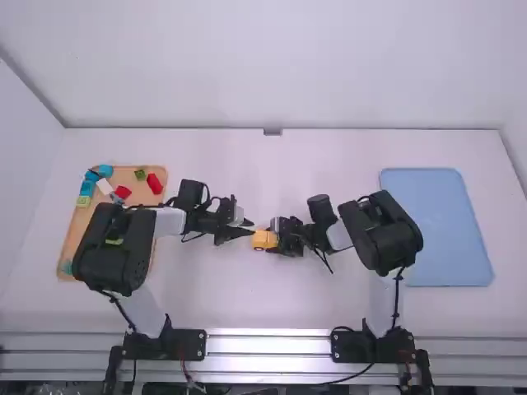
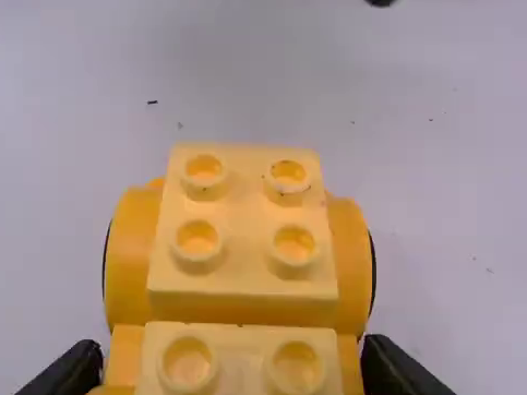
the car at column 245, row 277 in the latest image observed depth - 7.2 cm
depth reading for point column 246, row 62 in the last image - 18.0 cm
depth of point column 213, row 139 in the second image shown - 15.0 cm
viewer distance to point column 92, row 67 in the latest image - 16.7 cm
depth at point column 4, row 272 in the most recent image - 11.2 cm
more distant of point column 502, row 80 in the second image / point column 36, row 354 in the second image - point column 502, row 80 in the second image
